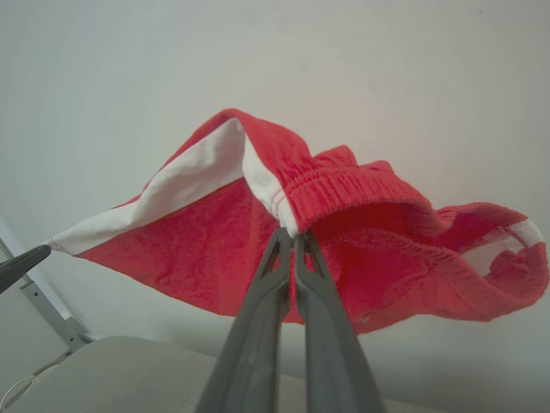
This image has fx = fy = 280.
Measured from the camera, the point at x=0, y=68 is 0.59 meters away.
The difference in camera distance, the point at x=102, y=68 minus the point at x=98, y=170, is -0.12 meters.
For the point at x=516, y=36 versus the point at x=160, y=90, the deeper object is the point at x=160, y=90.
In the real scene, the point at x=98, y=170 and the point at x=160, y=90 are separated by 0.26 meters, point to point.
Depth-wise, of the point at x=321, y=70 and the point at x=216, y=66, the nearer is the point at x=321, y=70.
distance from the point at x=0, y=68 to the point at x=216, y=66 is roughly 0.56 meters
